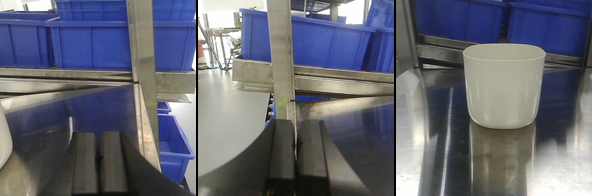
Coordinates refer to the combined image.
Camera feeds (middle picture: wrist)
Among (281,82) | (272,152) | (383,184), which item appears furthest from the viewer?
(281,82)

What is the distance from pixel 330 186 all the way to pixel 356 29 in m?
0.69

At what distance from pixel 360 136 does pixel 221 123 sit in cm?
170.9

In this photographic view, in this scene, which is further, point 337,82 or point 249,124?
point 249,124

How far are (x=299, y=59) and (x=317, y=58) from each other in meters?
0.07

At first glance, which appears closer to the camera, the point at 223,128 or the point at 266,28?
the point at 266,28

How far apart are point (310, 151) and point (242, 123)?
1869mm

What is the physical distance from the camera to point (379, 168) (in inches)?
12.43

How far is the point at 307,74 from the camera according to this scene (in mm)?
627

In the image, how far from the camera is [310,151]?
0.09 meters

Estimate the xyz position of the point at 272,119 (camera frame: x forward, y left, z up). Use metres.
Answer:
(0.117, 0.013, -0.013)

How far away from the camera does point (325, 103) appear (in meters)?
0.58

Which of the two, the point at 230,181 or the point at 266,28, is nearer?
the point at 230,181

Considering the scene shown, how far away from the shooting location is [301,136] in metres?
0.10

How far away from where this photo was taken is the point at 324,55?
708 mm

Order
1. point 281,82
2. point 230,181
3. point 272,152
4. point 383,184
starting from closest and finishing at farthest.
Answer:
point 230,181, point 272,152, point 383,184, point 281,82

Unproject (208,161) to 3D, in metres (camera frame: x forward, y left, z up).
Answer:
(1.346, 0.573, -0.420)

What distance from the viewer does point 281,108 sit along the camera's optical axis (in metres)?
0.60

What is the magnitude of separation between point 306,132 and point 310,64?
63.5 centimetres

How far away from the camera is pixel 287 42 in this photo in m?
0.54

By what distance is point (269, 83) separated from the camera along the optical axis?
0.62 meters

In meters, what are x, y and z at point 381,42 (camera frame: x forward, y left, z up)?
(0.672, -0.282, 0.183)

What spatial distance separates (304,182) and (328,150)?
2.0 cm
